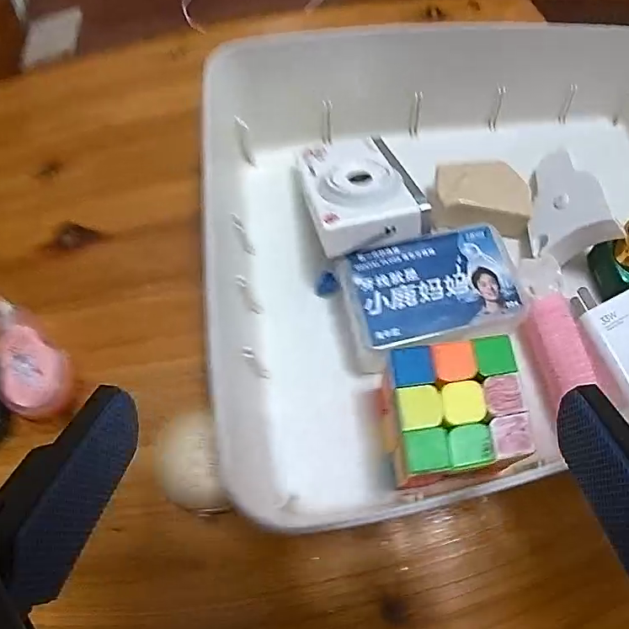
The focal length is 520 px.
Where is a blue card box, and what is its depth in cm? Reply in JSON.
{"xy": [429, 290], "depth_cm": 24.7}
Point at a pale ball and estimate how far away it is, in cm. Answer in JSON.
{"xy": [190, 459], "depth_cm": 21.9}
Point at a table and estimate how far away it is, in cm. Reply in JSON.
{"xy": [71, 185], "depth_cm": 32.4}
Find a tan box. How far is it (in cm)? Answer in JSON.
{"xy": [480, 194], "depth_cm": 29.0}
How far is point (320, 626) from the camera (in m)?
0.19
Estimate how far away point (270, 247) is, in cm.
29.7
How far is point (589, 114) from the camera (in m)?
0.35
